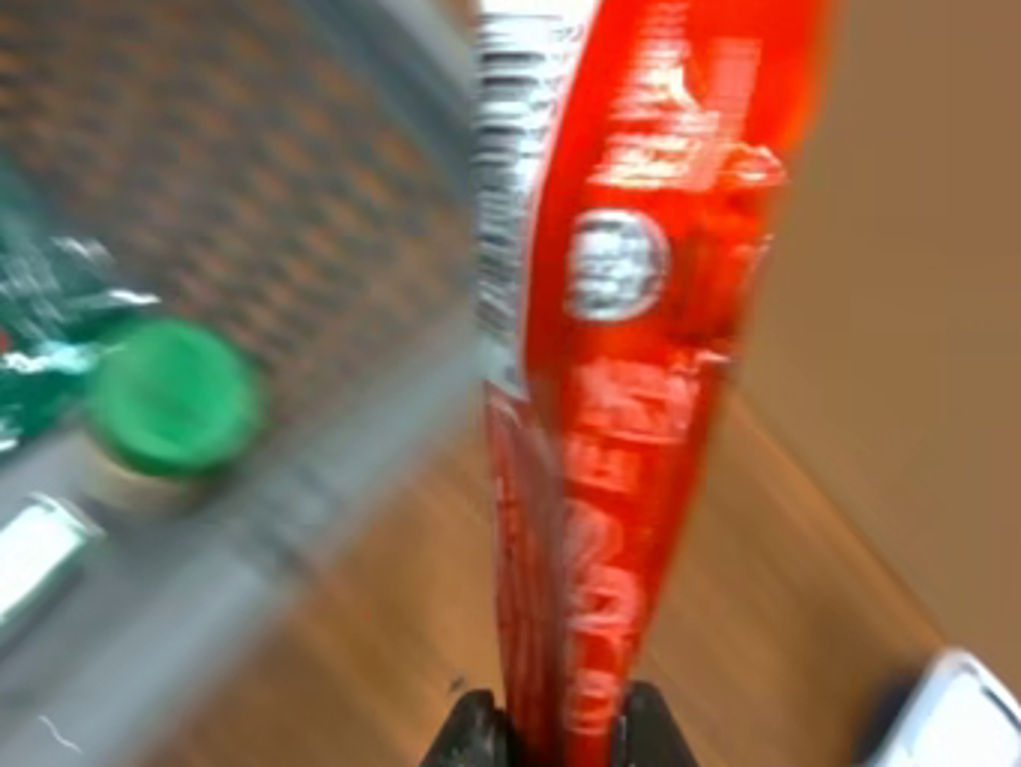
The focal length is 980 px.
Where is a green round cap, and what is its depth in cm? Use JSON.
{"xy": [175, 405], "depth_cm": 40.5}
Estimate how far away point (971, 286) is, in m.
0.606
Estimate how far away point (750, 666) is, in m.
0.669
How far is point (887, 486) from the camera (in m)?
0.741
